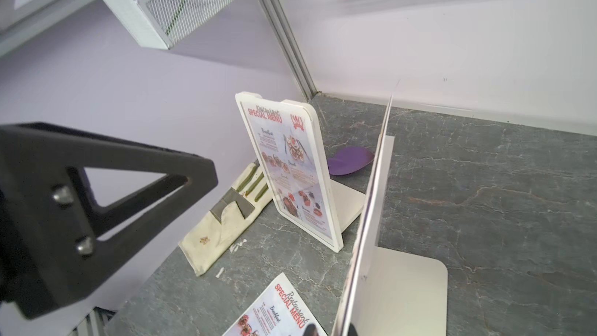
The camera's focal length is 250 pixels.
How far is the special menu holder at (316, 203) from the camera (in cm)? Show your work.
Actual size ≈ 21.8 cm
Edges: (257, 94), (341, 237)
Size in pixels = sqrt((341 - 257)^2 + (237 - 94)^2) = 166 px
Distance = focal length * actual size / size in pixels = 250 * 21.8 / 166 = 32.8 cm
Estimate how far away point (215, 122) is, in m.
0.581
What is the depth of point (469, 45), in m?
0.390
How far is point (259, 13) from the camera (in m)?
0.589
